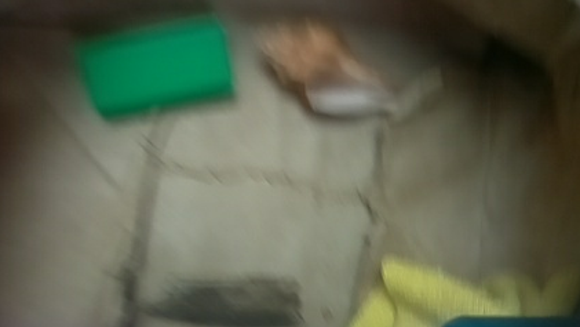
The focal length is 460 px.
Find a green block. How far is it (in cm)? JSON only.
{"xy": [174, 64], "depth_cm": 19.0}
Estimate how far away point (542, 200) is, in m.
0.192
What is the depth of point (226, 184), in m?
0.208
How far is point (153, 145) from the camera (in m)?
0.207
